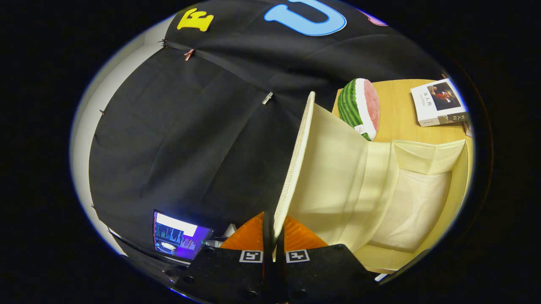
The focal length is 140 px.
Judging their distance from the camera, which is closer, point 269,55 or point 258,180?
point 269,55

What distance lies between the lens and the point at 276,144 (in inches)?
38.66

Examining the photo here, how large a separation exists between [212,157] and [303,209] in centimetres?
74.6

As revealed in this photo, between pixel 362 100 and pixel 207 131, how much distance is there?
813mm

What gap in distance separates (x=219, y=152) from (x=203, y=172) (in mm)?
171

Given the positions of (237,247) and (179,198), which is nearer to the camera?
(237,247)

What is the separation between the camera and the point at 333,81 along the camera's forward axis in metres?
0.642

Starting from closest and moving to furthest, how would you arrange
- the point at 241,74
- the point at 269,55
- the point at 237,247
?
the point at 237,247 → the point at 269,55 → the point at 241,74

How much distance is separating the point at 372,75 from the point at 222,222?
4.399ft

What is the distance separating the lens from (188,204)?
69.3 centimetres

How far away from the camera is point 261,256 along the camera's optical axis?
62mm

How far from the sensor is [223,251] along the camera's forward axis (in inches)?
2.50

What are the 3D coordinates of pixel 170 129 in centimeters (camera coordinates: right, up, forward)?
(-62.0, 19.3, 65.1)

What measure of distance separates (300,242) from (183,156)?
83.0 centimetres

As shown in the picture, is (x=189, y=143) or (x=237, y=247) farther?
(x=189, y=143)

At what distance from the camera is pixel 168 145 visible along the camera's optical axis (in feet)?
2.117

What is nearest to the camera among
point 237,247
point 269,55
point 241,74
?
point 237,247

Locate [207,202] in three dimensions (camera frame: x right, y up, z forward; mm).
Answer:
(-415, -324, 758)

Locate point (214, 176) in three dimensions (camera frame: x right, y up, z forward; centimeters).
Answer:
(-36.4, -13.5, 78.7)

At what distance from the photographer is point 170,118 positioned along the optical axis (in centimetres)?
64.6

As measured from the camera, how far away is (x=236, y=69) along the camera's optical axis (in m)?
0.783

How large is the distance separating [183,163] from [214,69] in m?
0.792

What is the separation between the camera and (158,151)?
61.2 centimetres
